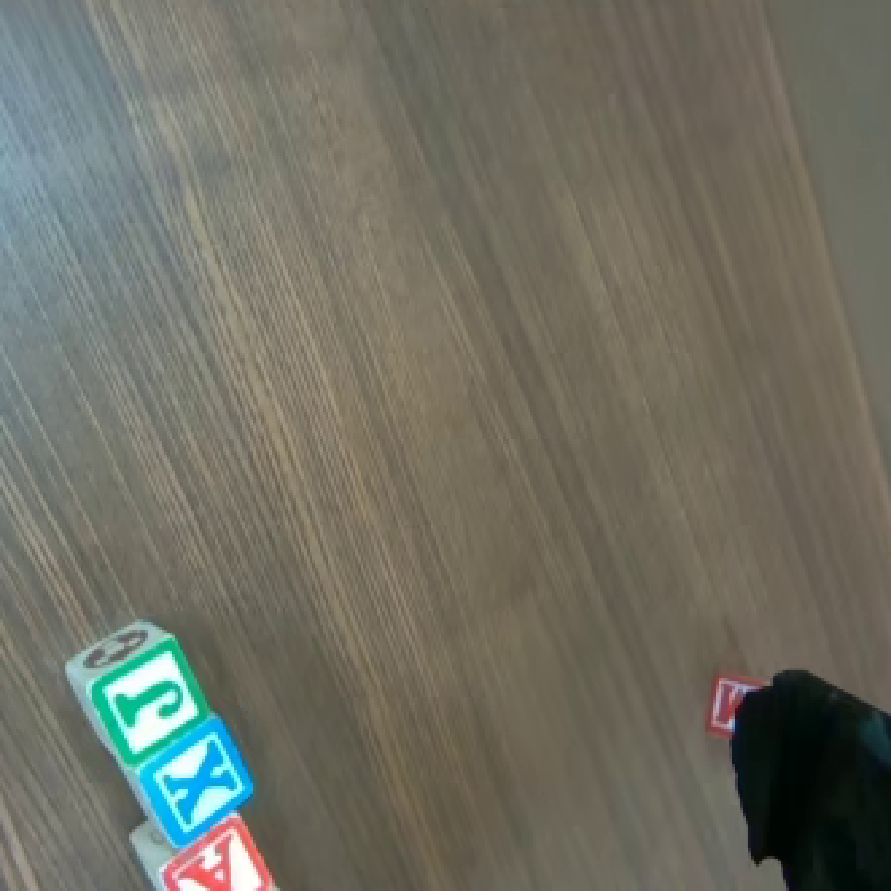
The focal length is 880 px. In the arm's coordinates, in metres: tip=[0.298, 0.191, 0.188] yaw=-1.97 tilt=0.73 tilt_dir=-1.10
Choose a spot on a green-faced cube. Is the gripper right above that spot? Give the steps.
Green-faced cube: pixel (133, 679)
Where the gripper would land: (11, 559)
Gap right in the picture ≈ 0.031 m
Gap up in the picture ≈ -0.034 m
Picture right, in the arm's axes = (cos(yaw), sin(yaw)) = (cos(-1.97), sin(-1.97)) = (-0.389, -0.921)
Picture up, in the arm's axes = (-sin(yaw), cos(yaw)) = (0.921, -0.389)
Move = gap right × picture right + gap up × picture up = 0.031 × (-0.389, -0.921) + (-0.034) × (0.921, -0.389) = (-0.043, -0.015) m
New position = tip + move = (0.298, 0.191) + (-0.043, -0.015) = (0.255, 0.176) m
Length of the move = √((-0.043)² + (-0.015)²) = 0.046 m
Lined up (within 0.02 m)? 0.046 ≥ 0.02, so no
